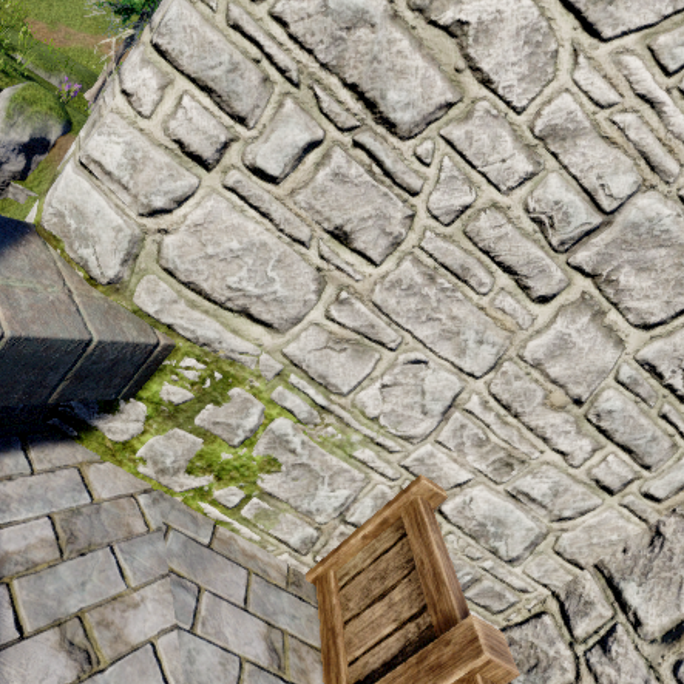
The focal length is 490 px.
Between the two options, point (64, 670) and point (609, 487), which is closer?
point (64, 670)

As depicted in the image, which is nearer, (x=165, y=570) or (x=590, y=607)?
(x=165, y=570)

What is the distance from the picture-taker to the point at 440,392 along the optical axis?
3286 millimetres

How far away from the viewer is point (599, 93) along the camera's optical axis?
8.19 ft

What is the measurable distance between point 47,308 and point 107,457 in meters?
1.36

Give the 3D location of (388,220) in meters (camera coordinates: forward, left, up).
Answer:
(2.68, -0.24, 0.68)

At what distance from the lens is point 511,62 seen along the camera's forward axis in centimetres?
237

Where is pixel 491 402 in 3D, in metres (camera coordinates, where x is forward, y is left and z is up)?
(3.37, -0.93, -0.36)

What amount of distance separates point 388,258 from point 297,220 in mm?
562

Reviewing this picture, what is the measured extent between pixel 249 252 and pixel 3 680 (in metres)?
2.20

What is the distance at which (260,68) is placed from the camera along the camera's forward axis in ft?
7.30

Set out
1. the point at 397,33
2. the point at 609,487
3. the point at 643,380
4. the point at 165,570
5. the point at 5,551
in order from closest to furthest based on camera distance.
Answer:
the point at 397,33 → the point at 5,551 → the point at 165,570 → the point at 643,380 → the point at 609,487

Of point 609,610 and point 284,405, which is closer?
point 284,405

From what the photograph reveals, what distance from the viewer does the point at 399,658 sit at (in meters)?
3.10

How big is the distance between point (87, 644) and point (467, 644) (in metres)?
1.85

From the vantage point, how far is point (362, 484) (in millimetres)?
3590

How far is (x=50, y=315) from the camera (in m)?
2.25

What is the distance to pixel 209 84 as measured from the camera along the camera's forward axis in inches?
88.8

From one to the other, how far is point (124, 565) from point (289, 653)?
1.23m

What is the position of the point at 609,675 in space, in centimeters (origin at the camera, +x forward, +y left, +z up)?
(378, -171, -214)

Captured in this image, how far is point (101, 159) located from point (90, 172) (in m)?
0.10

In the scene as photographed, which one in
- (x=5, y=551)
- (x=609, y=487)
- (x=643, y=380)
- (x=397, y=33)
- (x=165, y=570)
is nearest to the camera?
(x=397, y=33)

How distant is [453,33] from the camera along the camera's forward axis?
2.27 m
